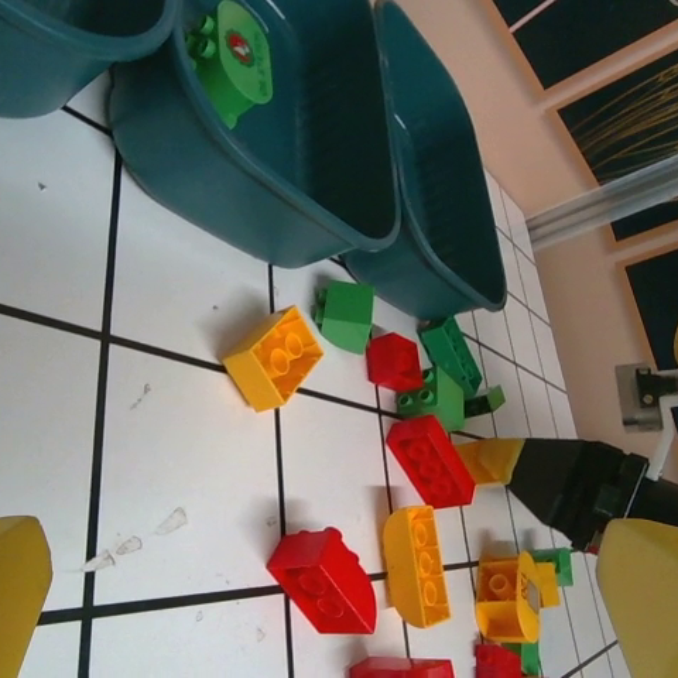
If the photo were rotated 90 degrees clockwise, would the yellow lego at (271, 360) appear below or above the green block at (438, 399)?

above

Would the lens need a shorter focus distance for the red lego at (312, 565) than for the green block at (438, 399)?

yes

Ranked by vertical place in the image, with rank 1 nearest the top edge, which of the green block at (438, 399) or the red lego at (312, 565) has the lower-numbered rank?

the green block

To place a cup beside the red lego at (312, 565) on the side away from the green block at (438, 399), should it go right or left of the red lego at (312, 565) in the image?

left

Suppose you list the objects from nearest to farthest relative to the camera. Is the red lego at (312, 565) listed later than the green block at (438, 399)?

no

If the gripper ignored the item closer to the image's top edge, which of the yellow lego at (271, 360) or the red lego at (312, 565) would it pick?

the red lego

